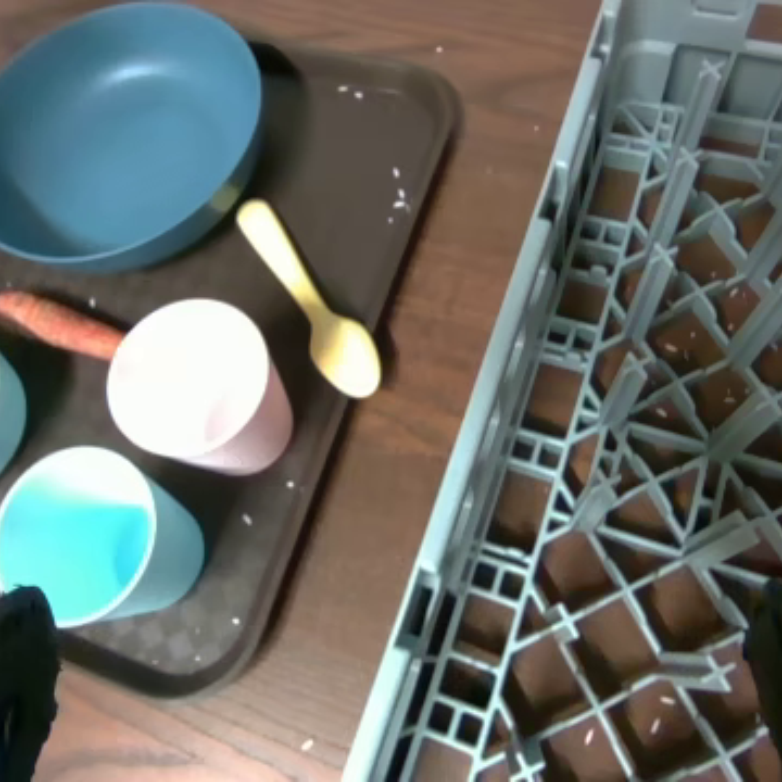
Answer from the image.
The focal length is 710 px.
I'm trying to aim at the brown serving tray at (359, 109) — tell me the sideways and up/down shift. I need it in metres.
left 0.023, up 0.045
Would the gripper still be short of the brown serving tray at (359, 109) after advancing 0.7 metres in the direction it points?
No
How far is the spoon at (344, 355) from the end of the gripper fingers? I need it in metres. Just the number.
0.296
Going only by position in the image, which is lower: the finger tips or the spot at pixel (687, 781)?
The spot at pixel (687, 781)
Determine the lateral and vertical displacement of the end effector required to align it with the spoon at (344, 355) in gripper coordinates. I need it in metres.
left 0.026, down 0.073
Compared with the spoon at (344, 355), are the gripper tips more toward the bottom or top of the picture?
Bottom
